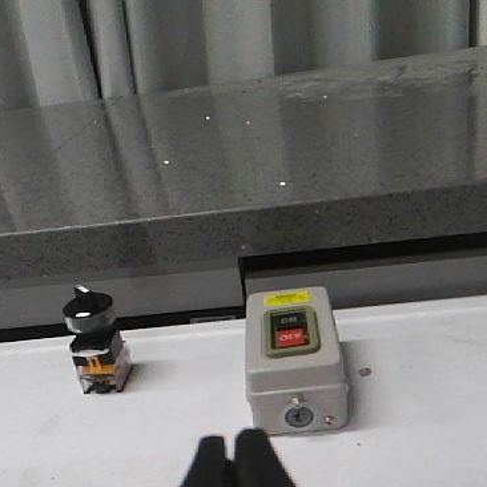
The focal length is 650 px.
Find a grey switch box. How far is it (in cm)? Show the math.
Pixel: (294, 365)
Edges: (245, 366), (340, 357)
Span in the image = √((340 - 245)² + (366 - 357)²) = 95 px
Real span ≈ 5.5 cm
Depth = focal length · real span / span in the image = 650 · 5.5 / 95 = 37.6 cm
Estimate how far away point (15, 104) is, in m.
1.117
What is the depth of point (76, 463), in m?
0.401
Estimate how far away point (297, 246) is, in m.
0.493
